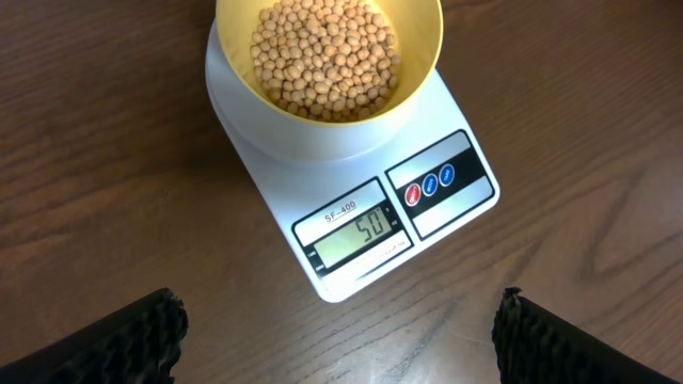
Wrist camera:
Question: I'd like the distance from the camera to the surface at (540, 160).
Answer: About 27.8 cm.

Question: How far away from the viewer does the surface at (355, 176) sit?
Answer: About 23.4 cm.

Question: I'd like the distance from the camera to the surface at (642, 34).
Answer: About 30.4 cm.

